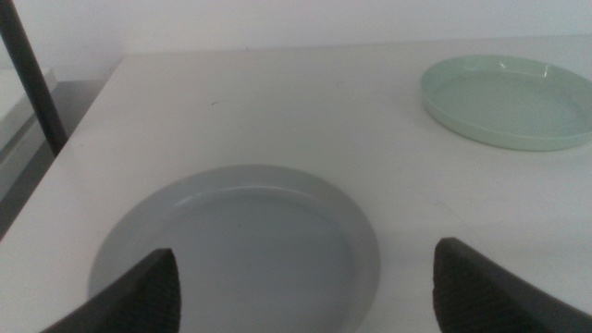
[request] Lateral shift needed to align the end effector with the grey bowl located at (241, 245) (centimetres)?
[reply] Probably 4.2 centimetres left.
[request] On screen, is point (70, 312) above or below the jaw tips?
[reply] Point (70, 312) appears below the jaw tips in the image.
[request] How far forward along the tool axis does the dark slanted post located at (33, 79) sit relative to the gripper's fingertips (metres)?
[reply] 0.300 metres or so.
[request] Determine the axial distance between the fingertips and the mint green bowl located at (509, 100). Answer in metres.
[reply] 0.371 metres forward.
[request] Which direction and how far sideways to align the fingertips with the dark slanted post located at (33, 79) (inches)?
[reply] Maybe 9.9 inches left.
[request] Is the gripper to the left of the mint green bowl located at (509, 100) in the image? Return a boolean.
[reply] True
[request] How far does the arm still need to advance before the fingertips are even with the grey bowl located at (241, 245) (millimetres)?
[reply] That'd be 161 millimetres.
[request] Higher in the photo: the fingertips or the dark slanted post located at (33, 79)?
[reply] In the photo, the dark slanted post located at (33, 79) appears higher than the fingertips.
